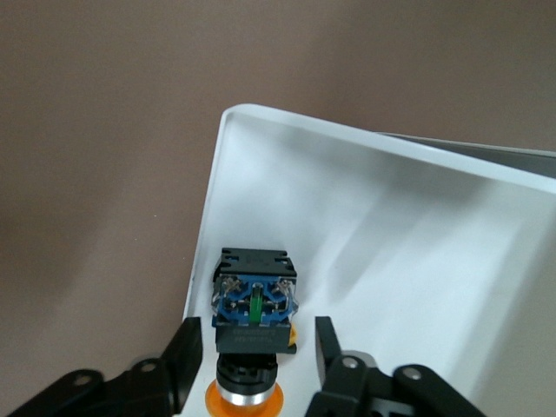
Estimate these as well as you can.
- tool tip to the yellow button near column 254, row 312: 2.2 centimetres
